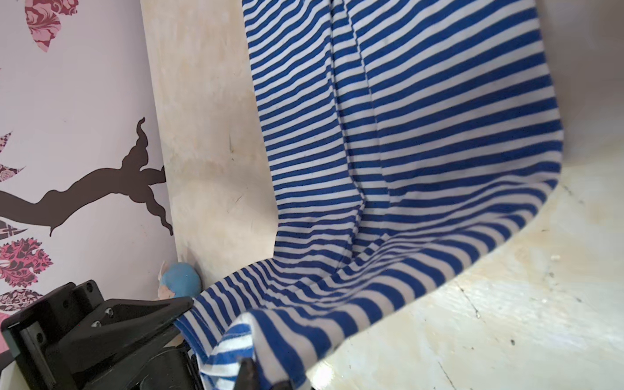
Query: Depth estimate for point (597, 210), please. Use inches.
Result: I'd estimate 5.9 in.
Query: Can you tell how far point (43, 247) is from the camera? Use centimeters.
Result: The camera is 48.5 cm from point (43, 247).
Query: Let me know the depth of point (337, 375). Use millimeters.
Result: The depth is 289 mm.
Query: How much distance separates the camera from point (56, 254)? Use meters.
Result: 0.500 m, roughly.
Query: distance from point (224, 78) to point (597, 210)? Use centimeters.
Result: Roughly 33.3 cm in a straight line.
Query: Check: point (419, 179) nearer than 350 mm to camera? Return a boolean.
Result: True
